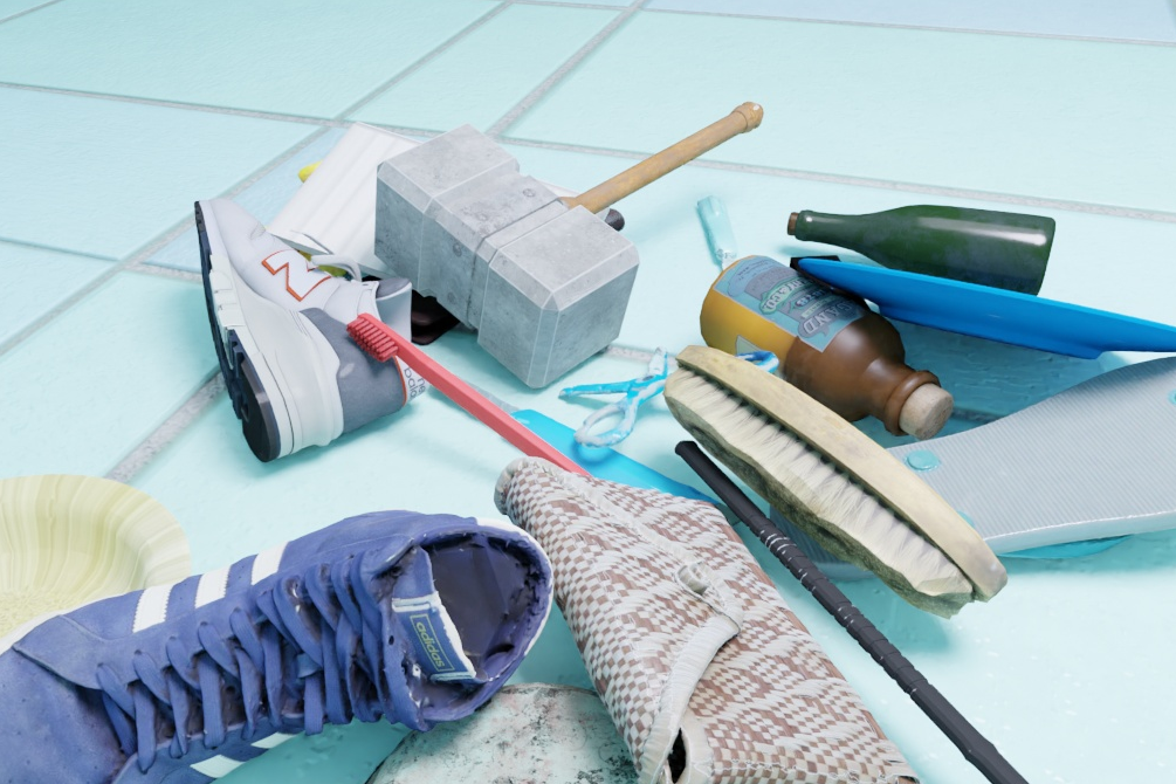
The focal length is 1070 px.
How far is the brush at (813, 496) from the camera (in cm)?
51.3
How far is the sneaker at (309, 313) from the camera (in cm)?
68.4
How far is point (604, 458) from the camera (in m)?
0.60
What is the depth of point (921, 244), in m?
0.73
